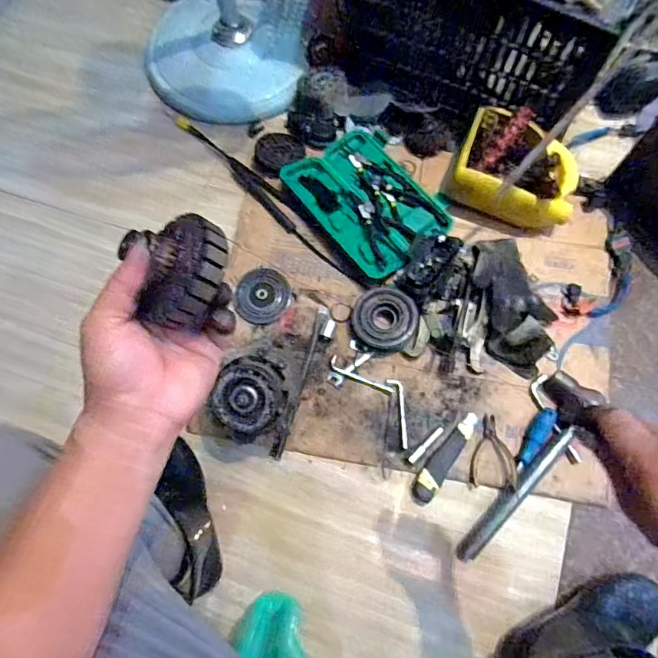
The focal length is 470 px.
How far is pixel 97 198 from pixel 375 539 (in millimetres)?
876

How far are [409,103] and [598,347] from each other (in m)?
0.60

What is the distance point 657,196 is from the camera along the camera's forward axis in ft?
2.64

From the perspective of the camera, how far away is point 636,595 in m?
0.67

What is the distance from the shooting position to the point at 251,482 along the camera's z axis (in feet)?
2.50

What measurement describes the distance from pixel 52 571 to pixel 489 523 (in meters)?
0.64

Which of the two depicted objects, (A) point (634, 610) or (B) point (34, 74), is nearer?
(A) point (634, 610)

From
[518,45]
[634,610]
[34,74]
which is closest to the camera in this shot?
[634,610]

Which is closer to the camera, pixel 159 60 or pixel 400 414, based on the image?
pixel 400 414

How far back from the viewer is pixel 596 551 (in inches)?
29.04

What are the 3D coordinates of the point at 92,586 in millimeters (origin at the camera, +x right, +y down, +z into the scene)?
(-144, 156, 286)

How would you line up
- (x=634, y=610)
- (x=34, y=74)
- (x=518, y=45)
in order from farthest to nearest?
(x=34, y=74) > (x=518, y=45) > (x=634, y=610)

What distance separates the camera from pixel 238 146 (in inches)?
39.73

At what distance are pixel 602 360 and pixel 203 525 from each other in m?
0.71

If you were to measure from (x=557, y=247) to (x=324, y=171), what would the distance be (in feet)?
1.55

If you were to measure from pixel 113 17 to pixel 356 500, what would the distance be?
122.9 cm

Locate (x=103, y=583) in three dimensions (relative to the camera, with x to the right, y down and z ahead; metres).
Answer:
(-0.141, 0.159, 0.293)

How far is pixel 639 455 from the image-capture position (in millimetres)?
311

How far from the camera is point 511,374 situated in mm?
807

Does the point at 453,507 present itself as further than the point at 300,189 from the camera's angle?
No

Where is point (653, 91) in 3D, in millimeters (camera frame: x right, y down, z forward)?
(640, -469, 928)

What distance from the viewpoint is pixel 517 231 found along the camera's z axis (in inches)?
35.27

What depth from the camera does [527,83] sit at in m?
0.85
